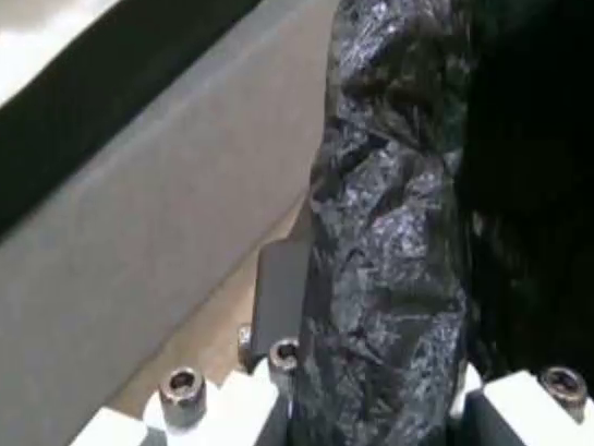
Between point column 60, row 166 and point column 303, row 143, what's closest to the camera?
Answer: Point column 60, row 166
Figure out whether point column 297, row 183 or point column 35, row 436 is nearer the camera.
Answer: Point column 35, row 436
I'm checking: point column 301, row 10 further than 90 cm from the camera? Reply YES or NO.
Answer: NO
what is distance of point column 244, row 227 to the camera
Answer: Approx. 58.0 cm
